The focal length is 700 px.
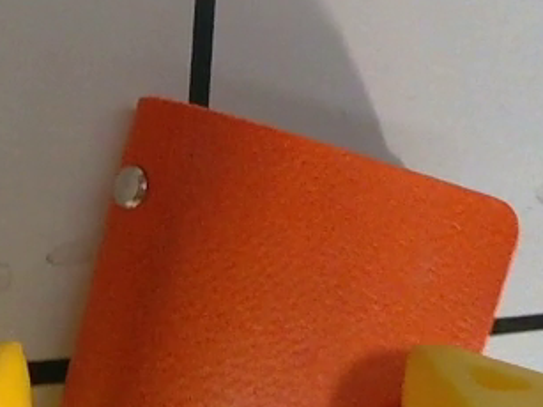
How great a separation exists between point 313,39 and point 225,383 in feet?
0.213

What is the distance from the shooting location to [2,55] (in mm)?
99

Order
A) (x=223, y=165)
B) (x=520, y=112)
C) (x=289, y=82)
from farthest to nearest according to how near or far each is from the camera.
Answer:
(x=520, y=112) > (x=289, y=82) > (x=223, y=165)

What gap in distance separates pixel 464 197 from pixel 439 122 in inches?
1.44

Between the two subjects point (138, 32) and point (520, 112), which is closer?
point (138, 32)

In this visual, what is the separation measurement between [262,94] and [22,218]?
47mm

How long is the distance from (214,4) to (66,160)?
37 millimetres

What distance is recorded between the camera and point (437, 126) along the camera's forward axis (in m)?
0.149

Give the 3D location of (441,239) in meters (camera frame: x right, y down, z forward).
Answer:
(0.026, 0.005, 0.114)

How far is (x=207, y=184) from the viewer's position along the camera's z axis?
9.4 cm

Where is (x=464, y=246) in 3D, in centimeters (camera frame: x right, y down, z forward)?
(3.1, 0.7, 11.8)

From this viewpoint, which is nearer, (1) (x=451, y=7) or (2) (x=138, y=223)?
(2) (x=138, y=223)

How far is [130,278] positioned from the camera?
9.8 cm

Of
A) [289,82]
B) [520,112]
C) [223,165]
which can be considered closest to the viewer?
[223,165]

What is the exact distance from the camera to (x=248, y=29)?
122 millimetres

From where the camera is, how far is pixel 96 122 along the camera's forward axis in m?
0.109

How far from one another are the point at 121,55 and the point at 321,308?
5.0 centimetres

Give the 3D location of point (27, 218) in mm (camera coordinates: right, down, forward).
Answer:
(-37, 2, 105)

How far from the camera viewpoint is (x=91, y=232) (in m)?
0.111

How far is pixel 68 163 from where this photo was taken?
4.22 inches

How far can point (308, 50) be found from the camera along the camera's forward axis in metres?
0.129

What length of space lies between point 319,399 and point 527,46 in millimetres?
99

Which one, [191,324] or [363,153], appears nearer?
[191,324]
